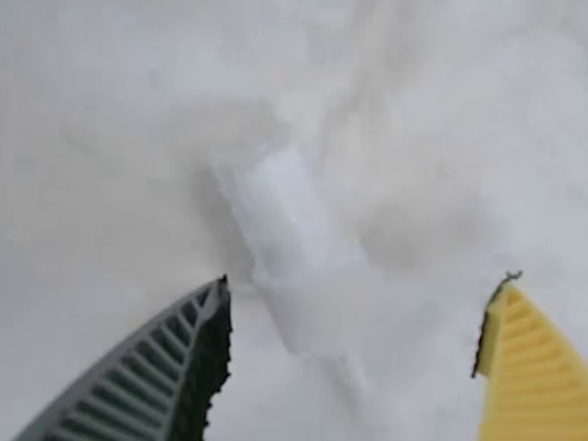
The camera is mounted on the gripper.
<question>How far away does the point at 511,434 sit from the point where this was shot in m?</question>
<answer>0.090</answer>
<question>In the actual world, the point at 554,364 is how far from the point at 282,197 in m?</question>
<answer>0.057</answer>
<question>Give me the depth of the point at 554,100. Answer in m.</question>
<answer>0.128</answer>
